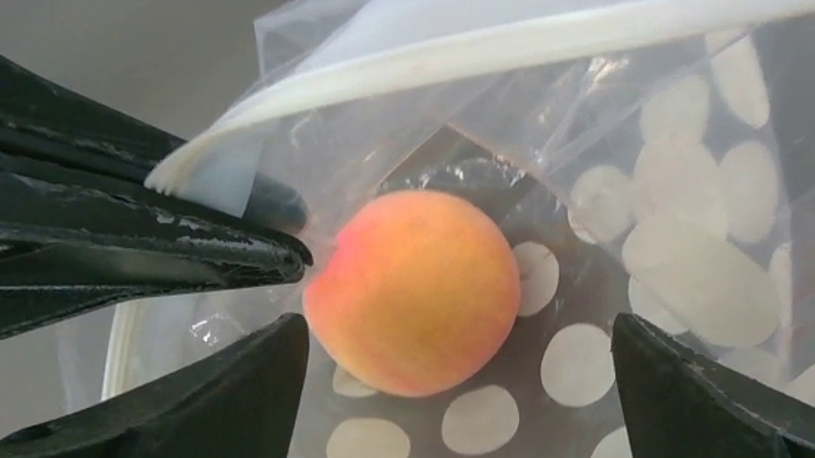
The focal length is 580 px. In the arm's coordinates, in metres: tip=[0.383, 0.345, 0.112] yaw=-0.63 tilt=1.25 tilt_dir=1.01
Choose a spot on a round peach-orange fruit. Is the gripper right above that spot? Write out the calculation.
Round peach-orange fruit: at (414, 291)
Spot straight below the gripper: (502, 377)
Gap right in the image ≈ -0.023 m
Gap up in the image ≈ 0.021 m
Image right, in the arm's axes = (cos(yaw), sin(yaw)) = (cos(-0.63), sin(-0.63)) = (0.808, -0.589)
Image up, in the arm's axes = (-sin(yaw), cos(yaw)) = (0.589, 0.808)
Move = gap right × image right + gap up × image up = -0.023 × (0.808, -0.589) + 0.021 × (0.589, 0.808) = (-0.006, 0.031) m
Target = tip + move = (0.383, 0.345) + (-0.006, 0.031) = (0.377, 0.376) m
Distance to move = √((-0.006)² + 0.031²) = 0.032 m
Lined up (within 0.02 m)? 0.032 ≥ 0.02, so no
